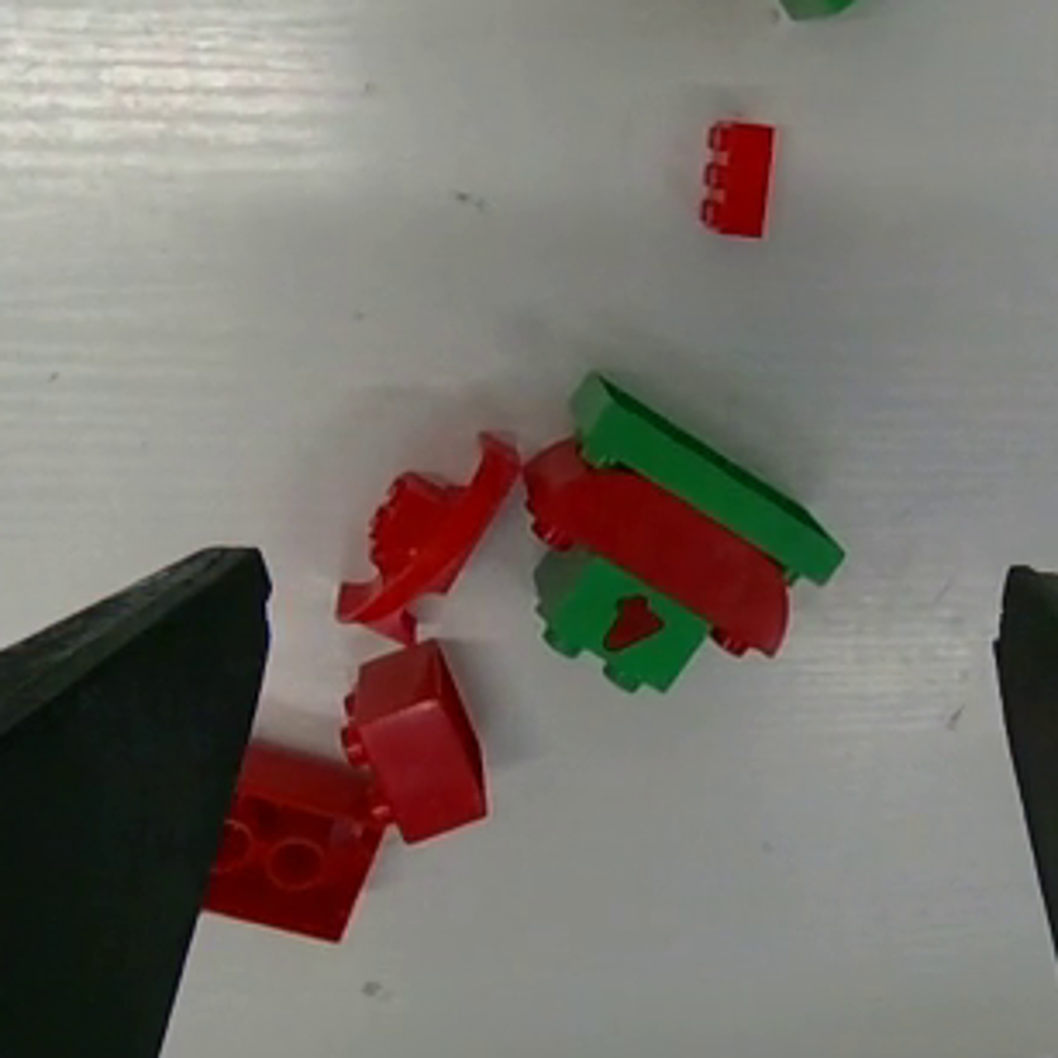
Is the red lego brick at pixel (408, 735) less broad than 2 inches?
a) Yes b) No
a

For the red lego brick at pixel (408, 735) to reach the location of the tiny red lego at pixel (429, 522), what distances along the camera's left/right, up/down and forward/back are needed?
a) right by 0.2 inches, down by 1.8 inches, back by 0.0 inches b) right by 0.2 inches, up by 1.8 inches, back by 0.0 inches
b

